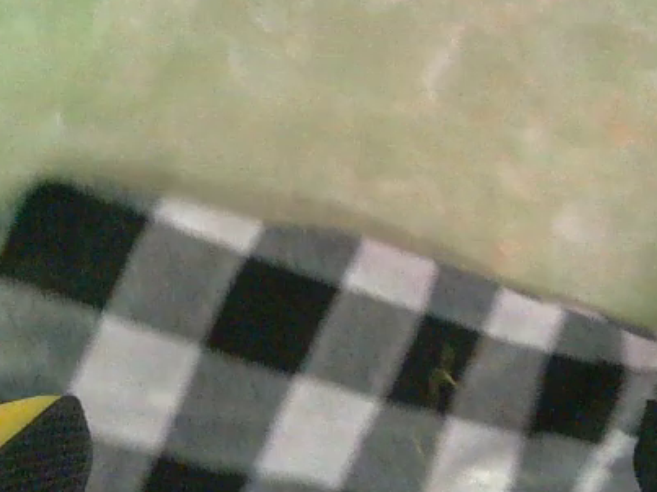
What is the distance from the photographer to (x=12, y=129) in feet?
0.75

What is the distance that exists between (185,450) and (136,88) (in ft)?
0.45

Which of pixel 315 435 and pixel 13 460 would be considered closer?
pixel 13 460

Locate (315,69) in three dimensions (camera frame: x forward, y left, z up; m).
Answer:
(0.259, 0.005, 0.073)

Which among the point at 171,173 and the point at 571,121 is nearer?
the point at 171,173

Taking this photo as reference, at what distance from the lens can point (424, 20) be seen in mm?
271

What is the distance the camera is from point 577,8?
293 mm

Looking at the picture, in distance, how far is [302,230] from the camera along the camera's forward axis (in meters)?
0.25

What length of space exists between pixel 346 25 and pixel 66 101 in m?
0.11

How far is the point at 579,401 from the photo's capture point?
0.29 meters

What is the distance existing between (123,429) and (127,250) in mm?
66

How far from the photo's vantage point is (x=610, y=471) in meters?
0.30

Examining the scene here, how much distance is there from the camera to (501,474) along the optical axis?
0.29 meters

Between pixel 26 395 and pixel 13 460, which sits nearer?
pixel 13 460

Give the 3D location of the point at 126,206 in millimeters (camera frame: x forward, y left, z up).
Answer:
(234, 73, 15)

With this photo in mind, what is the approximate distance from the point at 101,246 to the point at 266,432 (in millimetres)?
96

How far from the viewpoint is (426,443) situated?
28.0 centimetres
